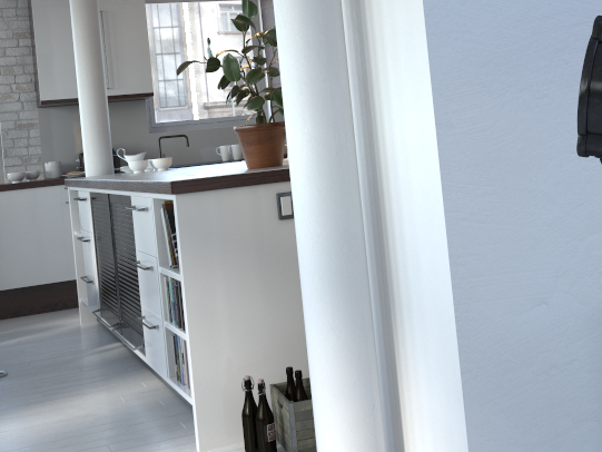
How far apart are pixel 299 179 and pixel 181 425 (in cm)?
204

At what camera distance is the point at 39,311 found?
30.5 ft

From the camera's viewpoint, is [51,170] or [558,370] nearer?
[558,370]

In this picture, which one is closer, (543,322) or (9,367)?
(543,322)

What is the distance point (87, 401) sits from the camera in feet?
18.8

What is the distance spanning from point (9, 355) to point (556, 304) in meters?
5.16

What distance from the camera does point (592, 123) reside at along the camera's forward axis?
2478mm

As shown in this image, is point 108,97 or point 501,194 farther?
point 108,97

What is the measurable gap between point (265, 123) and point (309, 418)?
1.59m

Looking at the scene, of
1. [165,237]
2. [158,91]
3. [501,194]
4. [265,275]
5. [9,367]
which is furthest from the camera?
[158,91]

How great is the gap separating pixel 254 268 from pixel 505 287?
169cm

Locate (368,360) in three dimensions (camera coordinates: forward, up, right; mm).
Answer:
(3448, -455, 235)

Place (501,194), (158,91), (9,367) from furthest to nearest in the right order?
(158,91) > (9,367) > (501,194)

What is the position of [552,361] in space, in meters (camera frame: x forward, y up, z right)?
(3.20, -0.43, 0.81)

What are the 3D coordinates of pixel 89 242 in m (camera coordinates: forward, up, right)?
(7.42, -0.11, -1.54)

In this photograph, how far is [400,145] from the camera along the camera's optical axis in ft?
10.8

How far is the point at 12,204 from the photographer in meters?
9.10

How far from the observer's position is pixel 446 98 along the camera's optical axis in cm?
303

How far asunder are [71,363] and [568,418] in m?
4.35

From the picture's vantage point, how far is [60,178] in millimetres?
9211

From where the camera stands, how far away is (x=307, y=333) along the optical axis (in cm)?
348

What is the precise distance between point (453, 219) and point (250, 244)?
5.51 ft

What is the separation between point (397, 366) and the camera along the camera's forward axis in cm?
354
